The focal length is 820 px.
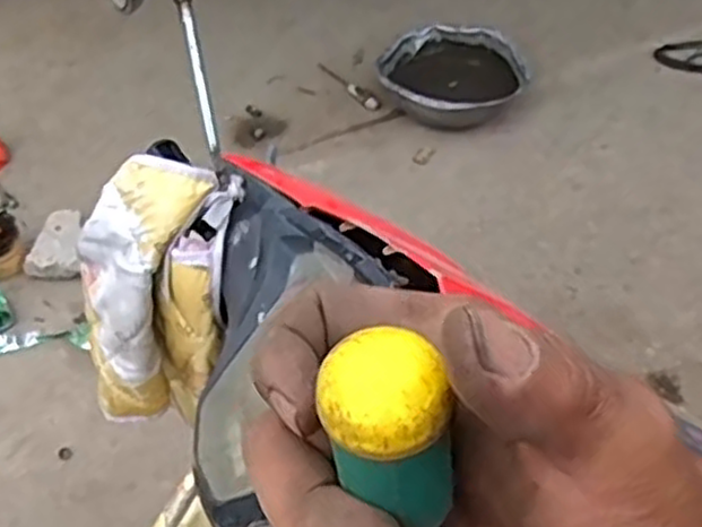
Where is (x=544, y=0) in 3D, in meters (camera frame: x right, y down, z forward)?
(0.396, -0.539, 1.690)

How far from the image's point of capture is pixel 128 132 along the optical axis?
1.718 meters

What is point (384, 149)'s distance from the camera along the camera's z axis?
1.646m

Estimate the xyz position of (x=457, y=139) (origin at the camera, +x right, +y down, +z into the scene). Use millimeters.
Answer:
(209, -244, 1621)

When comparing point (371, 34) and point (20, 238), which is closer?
point (20, 238)

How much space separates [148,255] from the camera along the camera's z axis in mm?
570

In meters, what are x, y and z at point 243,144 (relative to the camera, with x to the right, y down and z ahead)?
(-0.225, -0.250, 1.706)

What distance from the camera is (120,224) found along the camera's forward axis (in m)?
0.582

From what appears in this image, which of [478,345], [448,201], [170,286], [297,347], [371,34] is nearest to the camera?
[478,345]

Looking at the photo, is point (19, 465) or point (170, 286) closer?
point (170, 286)

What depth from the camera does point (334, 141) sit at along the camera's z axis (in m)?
1.679

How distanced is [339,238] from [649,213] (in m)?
1.114

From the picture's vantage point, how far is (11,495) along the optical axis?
135.2 centimetres

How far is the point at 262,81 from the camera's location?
5.828 ft

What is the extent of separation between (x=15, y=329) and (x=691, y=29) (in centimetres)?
137.4

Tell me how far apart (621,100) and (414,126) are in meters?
0.397

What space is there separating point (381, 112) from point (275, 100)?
9.16 inches

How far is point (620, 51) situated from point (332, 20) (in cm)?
61.2

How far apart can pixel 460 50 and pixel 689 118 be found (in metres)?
0.450

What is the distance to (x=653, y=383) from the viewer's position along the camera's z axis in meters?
1.362

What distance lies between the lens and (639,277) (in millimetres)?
1426

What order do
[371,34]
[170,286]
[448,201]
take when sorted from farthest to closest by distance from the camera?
[371,34]
[448,201]
[170,286]
